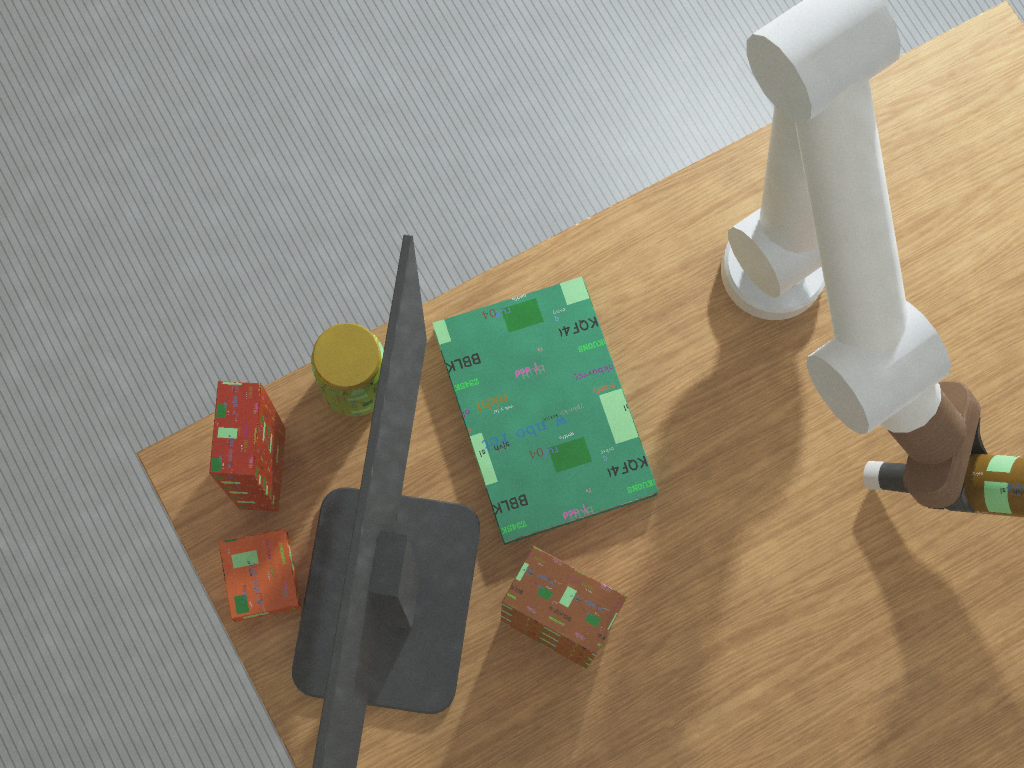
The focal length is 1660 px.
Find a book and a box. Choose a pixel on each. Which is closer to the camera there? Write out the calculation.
Book: at (544, 410), depth ≈ 176.0 cm
Box: at (560, 607), depth ≈ 156.8 cm
Comparison: 156.8 < 176.0
Closer: box
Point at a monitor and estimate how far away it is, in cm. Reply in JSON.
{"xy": [385, 566], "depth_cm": 145.8}
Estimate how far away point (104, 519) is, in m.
2.478
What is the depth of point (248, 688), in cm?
241.9
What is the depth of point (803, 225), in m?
1.620
